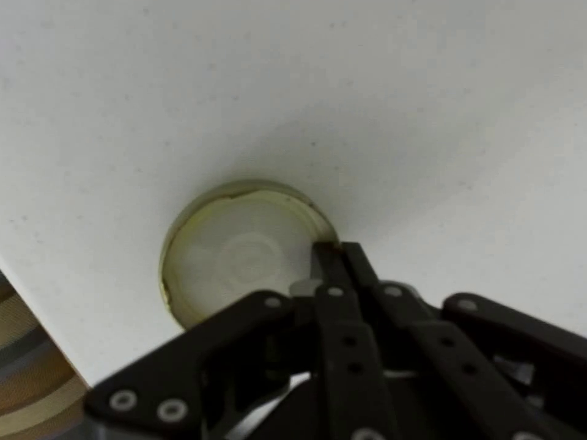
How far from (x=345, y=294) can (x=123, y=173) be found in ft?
0.285

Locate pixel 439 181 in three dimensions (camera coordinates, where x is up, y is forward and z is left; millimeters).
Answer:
(15, 182, -57)

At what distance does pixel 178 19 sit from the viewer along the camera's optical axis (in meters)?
0.132

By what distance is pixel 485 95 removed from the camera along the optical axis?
6.52 inches

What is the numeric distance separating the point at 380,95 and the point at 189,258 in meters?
0.090

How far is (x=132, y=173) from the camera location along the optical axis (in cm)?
15.4

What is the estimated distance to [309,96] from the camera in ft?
0.501

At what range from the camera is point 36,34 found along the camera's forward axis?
126 millimetres

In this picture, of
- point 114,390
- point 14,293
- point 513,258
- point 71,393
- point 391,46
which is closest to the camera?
point 114,390

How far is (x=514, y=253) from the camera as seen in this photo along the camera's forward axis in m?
0.211

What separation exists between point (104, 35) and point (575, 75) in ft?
0.529

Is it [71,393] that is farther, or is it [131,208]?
[71,393]

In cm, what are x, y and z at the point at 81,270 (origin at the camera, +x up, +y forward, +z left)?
(-2.0, 17.1, 8.3)

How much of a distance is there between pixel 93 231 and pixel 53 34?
0.226 feet

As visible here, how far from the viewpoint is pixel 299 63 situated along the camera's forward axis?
0.146m

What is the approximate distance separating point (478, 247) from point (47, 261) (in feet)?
0.589

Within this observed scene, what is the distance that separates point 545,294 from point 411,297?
0.137 m

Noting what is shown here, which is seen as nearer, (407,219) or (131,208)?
(131,208)

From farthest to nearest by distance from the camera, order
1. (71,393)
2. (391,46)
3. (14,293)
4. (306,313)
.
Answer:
1. (71,393)
2. (14,293)
3. (391,46)
4. (306,313)

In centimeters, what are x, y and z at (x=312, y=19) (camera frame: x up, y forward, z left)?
(6.2, 14.0, -0.6)

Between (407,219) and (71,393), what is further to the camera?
(71,393)

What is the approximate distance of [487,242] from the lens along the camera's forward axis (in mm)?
204

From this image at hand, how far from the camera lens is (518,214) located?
19.9 cm
